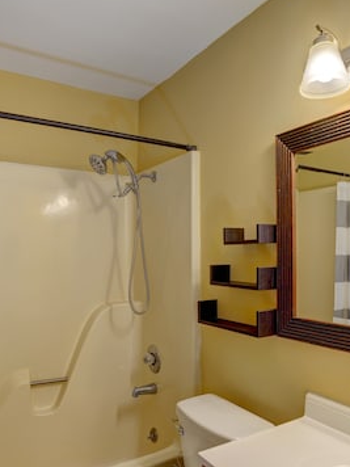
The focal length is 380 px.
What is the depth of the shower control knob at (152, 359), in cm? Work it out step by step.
Edge pixels: (148, 346), (156, 373)
Physical size ~ 17.4 cm
Size in pixels = sqrt((156 - 148)**2 + (373 - 346)**2) = 28 px
Distance = focal length * physical size / size in pixels = 380 * 17.4 / 28 = 236.1 cm
